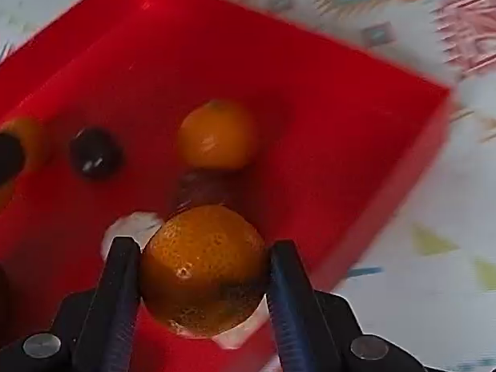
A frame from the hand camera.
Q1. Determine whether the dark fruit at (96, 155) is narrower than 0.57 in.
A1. no

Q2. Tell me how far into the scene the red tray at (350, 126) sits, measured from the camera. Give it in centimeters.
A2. about 22.6 cm

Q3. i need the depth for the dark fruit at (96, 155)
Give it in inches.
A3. about 9.2 in

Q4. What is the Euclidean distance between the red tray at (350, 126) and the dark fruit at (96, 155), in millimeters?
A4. about 123 mm

